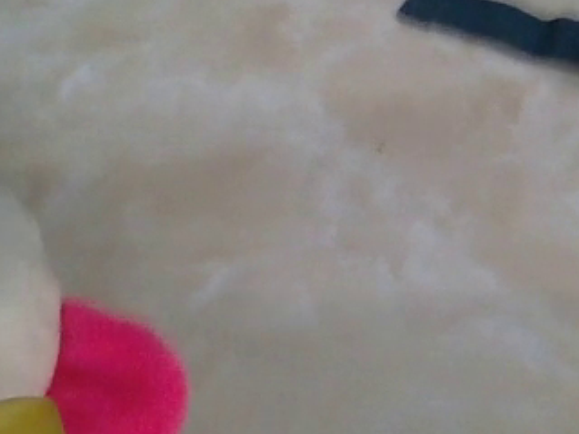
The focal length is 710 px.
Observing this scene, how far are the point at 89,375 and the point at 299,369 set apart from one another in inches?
2.33

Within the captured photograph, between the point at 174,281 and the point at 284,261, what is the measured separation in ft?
0.106

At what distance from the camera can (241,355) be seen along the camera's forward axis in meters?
0.196

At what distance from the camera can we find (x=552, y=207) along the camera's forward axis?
0.710 ft

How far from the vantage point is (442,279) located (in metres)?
0.205

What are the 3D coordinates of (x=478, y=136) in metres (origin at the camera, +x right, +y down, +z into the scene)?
(0.064, -0.027, 0.236)

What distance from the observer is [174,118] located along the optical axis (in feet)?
0.827

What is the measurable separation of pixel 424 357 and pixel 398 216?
1.86 inches

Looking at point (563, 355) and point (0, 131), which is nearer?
point (563, 355)

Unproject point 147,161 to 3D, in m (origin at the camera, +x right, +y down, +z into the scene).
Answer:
(-0.046, -0.019, 0.241)

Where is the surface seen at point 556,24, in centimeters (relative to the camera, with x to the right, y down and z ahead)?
(10.1, -7.3, 25.8)

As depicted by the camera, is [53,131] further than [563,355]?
Yes

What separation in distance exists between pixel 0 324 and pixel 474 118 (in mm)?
165

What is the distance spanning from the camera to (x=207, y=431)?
0.607ft

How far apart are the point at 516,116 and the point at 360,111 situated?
5.4 cm

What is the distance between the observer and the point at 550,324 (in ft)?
0.632

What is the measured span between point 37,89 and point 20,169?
3.9 cm

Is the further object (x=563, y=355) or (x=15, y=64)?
(x=15, y=64)

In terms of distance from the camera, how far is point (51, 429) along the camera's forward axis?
9.7 cm

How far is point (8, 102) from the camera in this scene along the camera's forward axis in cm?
26.4

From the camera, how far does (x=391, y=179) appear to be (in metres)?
0.228
